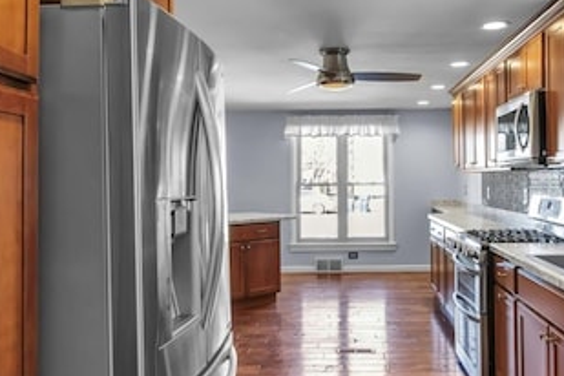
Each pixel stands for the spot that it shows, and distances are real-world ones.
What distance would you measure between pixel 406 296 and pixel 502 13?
3566 mm

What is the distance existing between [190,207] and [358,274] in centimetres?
607

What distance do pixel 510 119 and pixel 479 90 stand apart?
1233mm

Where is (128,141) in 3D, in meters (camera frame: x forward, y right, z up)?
(1.27, -0.35, 0.11)

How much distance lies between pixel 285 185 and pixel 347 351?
3896 millimetres

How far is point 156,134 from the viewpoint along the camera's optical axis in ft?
4.40

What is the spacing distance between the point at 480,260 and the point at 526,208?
65.2 inches

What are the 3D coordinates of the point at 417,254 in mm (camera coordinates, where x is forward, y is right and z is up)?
(7487, 2048, -993)

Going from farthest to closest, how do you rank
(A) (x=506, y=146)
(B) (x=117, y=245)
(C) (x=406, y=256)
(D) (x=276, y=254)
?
1. (C) (x=406, y=256)
2. (D) (x=276, y=254)
3. (A) (x=506, y=146)
4. (B) (x=117, y=245)

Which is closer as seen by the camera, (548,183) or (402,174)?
(548,183)

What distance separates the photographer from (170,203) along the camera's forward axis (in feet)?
4.61

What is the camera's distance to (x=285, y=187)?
766cm

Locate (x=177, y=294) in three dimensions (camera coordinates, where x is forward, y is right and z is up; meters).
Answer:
(1.48, -0.28, -0.30)

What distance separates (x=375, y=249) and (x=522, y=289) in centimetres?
503

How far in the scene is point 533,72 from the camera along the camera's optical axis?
3236 millimetres

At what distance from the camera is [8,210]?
122 cm

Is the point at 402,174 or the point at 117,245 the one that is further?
the point at 402,174

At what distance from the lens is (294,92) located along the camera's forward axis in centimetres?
594

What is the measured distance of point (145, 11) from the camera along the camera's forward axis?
4.34ft

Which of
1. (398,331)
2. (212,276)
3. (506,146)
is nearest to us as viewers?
(212,276)

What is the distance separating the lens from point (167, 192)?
1.38 meters

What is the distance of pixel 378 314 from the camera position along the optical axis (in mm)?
5085

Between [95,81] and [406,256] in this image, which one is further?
[406,256]
